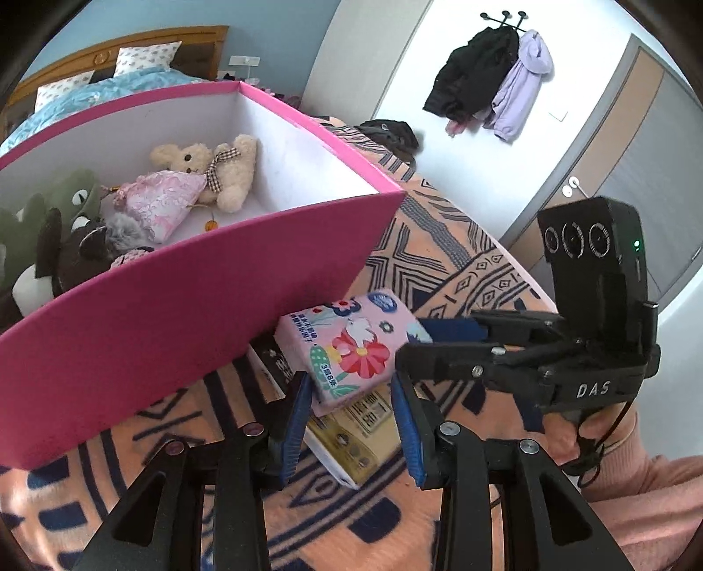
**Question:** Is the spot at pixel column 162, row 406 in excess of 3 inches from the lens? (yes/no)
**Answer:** Yes.

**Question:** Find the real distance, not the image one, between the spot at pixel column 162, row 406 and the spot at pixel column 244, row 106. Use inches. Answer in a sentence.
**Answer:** The distance of the spot at pixel column 162, row 406 from the spot at pixel column 244, row 106 is about 10.6 inches.

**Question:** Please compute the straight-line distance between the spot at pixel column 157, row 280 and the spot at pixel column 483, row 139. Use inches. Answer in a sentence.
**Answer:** distance from the spot at pixel column 157, row 280 to the spot at pixel column 483, row 139 is roughly 61.5 inches

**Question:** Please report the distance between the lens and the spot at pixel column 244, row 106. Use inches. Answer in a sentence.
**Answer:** From the look of it, the spot at pixel column 244, row 106 is 7.7 inches from the camera.

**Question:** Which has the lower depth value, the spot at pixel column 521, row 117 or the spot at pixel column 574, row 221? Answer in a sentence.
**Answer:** Weighing the spot at pixel column 521, row 117 against the spot at pixel column 574, row 221 for camera distance, the nearer is the spot at pixel column 574, row 221.

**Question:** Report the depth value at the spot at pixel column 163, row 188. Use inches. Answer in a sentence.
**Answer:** From the look of it, the spot at pixel column 163, row 188 is 6.3 inches from the camera.

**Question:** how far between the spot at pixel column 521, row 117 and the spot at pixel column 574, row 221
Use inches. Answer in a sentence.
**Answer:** The spot at pixel column 574, row 221 lies at a distance from the spot at pixel column 521, row 117 of about 53.1 inches.

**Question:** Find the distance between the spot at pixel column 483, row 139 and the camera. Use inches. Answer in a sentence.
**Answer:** The range from the camera to the spot at pixel column 483, row 139 is 43.5 inches.

